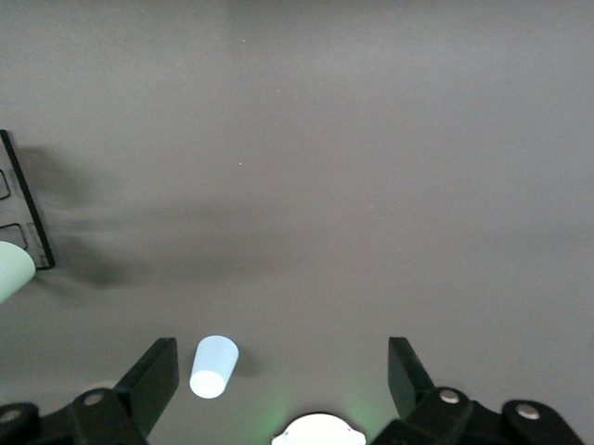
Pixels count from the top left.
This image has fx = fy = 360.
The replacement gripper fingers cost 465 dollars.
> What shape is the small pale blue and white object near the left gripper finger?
It is shaped like a short cylinder.
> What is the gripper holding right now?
Nothing, it's empty.
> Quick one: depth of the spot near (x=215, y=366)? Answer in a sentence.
The camera sees the spot near (x=215, y=366) at a depth of 58.9 centimeters.
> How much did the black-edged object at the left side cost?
Can't tell from the photo.
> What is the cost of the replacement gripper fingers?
The replacement gripper fingers cost 465 dollars.
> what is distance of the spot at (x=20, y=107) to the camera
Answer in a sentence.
Measured from the camera, the spot at (x=20, y=107) is 51.7 centimeters away.
